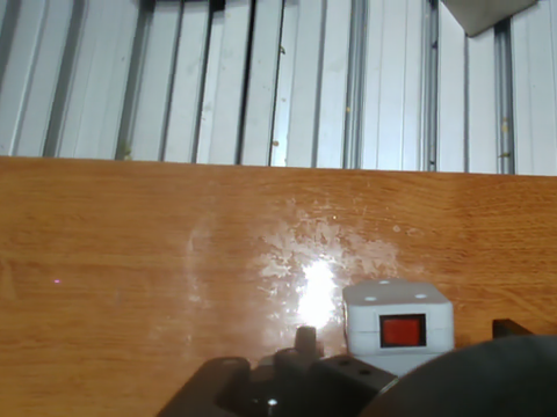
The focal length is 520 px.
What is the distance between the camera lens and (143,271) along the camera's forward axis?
302 mm

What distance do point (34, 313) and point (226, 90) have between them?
0.558 feet

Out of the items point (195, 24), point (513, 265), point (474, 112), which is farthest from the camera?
point (195, 24)

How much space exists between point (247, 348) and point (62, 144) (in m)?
0.169

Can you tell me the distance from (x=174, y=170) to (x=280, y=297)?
99mm

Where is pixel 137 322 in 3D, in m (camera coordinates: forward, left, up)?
(0.295, 0.077, -0.063)

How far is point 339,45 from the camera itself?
13.11 inches

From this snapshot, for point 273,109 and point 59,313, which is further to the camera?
point 273,109

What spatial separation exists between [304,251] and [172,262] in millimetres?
75

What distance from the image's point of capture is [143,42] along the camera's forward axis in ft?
1.143

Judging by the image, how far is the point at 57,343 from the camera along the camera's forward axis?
0.296 meters

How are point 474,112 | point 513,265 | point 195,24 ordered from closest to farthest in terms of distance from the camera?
point 513,265 < point 474,112 < point 195,24

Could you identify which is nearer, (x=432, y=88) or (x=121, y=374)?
(x=121, y=374)

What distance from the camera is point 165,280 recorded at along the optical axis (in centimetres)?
30.0

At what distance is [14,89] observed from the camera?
344 mm

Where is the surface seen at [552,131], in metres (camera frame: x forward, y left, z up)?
(0.306, -0.164, 0.046)

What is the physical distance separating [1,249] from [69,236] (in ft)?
0.127

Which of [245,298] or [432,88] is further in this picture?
[432,88]

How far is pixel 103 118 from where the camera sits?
13.14 inches

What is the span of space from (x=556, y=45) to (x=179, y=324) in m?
0.283

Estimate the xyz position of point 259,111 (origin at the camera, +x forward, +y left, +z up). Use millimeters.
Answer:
(327, 12, 60)

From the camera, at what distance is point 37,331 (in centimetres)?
29.8

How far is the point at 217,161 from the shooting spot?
32.1 centimetres
